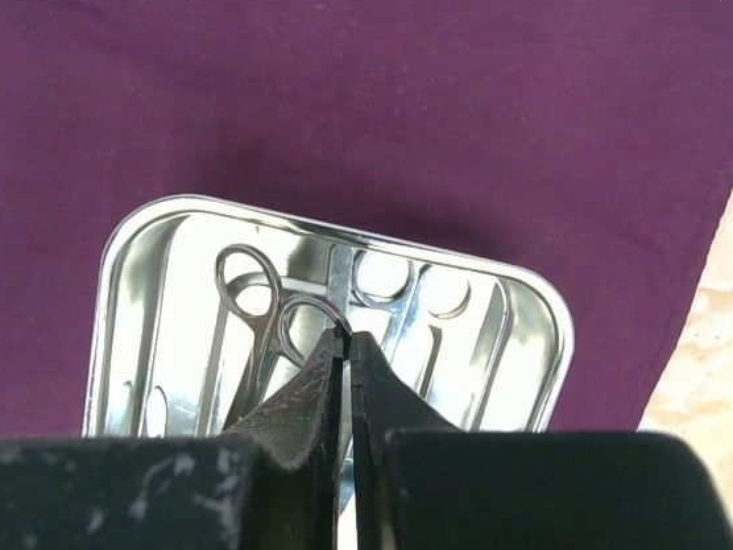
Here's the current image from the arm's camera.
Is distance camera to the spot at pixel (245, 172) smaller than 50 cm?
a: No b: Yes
b
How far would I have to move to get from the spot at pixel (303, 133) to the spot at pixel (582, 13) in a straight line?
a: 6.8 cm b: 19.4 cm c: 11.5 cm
c
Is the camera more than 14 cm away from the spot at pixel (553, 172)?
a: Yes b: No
a
